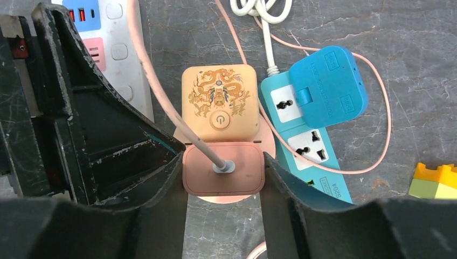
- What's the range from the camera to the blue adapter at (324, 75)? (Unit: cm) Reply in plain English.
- The blue adapter at (324, 75) sits 19.7 cm from the camera.
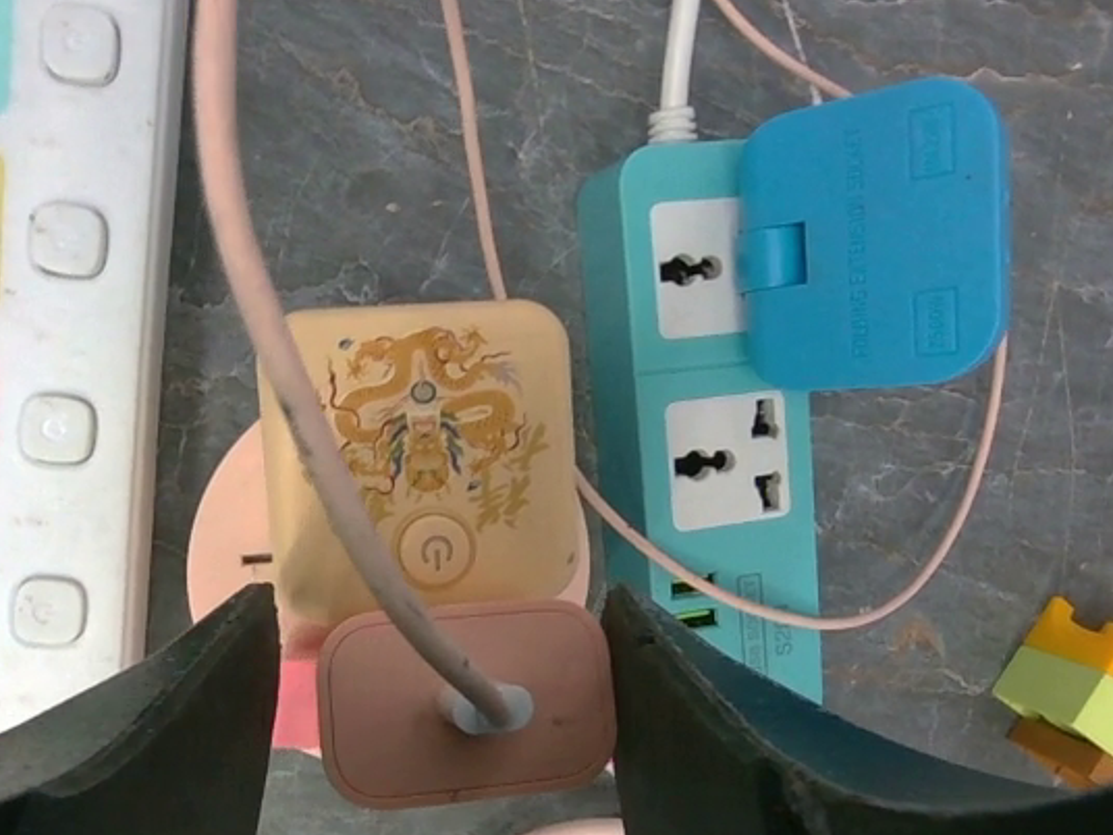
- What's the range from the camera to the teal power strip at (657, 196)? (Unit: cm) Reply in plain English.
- The teal power strip at (657, 196) sits 22.0 cm from the camera.
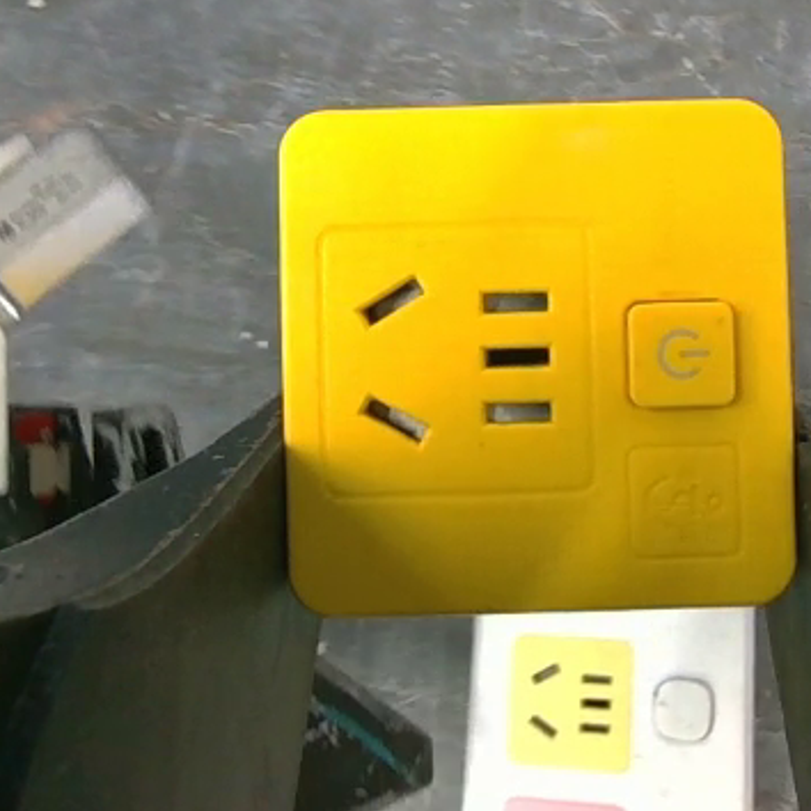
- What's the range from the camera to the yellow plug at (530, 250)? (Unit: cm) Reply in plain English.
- The yellow plug at (530, 250) sits 11.5 cm from the camera.
